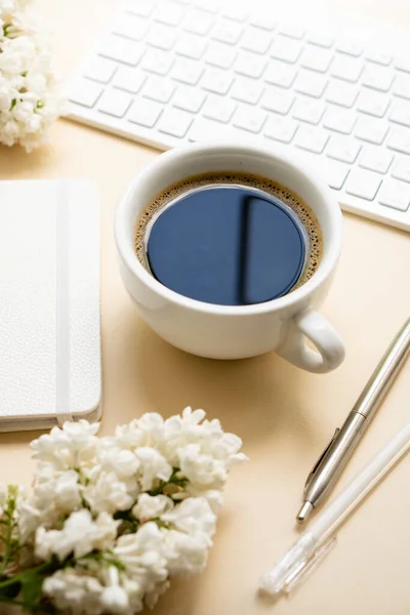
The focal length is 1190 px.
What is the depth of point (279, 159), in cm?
51.9
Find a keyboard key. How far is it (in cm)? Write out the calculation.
Position in the image: (121, 50)
Endpoints: (100, 44), (141, 55)
Size in pixels = sqrt((141 - 100)^2 + (55 - 44)^2) = 42 px
True size ≈ 2.3 cm
Depth = focal length * true size / size in pixels = 1190 * 2.3 / 42 = 65.2 cm
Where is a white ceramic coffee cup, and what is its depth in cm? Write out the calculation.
Position in the image: (228, 319)
Endpoints: (158, 157), (318, 372)
Size in pixels = sqrt((318 - 158)^2 + (372 - 157)^2) = 268 px
True size ≈ 11.1 cm
Depth = focal length * true size / size in pixels = 1190 * 11.1 / 268 = 49.3 cm
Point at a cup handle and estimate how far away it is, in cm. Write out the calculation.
Position in the image: (318, 338)
Endpoints: (291, 322), (335, 367)
Size in pixels = sqrt((335 - 291)^2 + (367 - 322)^2) = 63 px
True size ≈ 2.6 cm
Depth = focal length * true size / size in pixels = 1190 * 2.6 / 63 = 49.1 cm
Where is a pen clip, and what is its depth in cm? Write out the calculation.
Position in the image: (320, 460)
Endpoints: (303, 492), (338, 427)
Size in pixels = sqrt((338 - 303)^2 + (492 - 427)^2) = 74 px
True size ≈ 3.1 cm
Depth = focal length * true size / size in pixels = 1190 * 3.1 / 74 = 49.9 cm
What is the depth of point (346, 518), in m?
0.496
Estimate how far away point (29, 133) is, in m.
0.586
